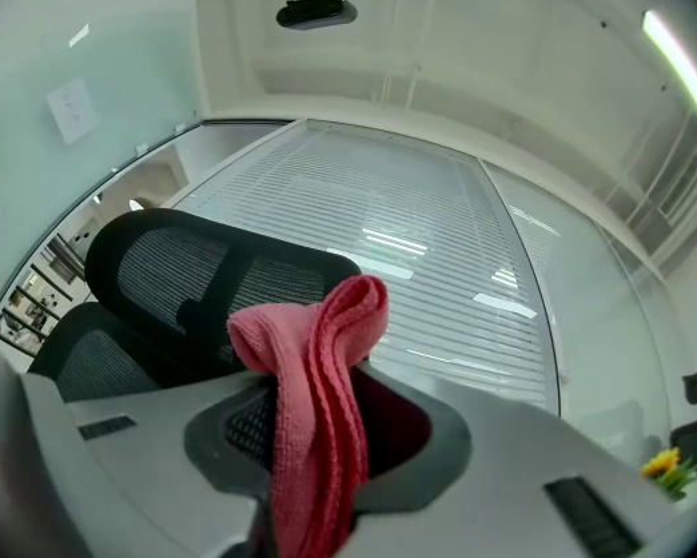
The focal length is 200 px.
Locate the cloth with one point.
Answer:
[317,421]

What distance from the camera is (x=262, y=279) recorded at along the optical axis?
0.647 feet

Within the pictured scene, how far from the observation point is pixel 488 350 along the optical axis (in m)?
0.360

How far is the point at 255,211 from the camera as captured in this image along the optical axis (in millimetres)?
531

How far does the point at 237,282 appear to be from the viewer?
204 millimetres

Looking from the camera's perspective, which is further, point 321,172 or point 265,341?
point 321,172

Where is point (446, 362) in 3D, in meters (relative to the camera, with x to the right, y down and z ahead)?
(0.181, 0.153, 0.343)

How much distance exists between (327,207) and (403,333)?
41.3cm

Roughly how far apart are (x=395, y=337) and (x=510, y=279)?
38.1 cm

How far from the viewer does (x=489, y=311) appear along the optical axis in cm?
41.3

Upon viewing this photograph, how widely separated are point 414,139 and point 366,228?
2.993 ft

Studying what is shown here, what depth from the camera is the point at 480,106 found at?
1.448m

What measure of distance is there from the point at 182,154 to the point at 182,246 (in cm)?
184.9

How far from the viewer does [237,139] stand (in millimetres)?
1201

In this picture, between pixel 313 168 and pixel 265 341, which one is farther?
pixel 313 168

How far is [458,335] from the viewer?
376mm

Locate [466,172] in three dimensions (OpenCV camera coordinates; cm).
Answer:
(63.2, -54.4, 90.8)
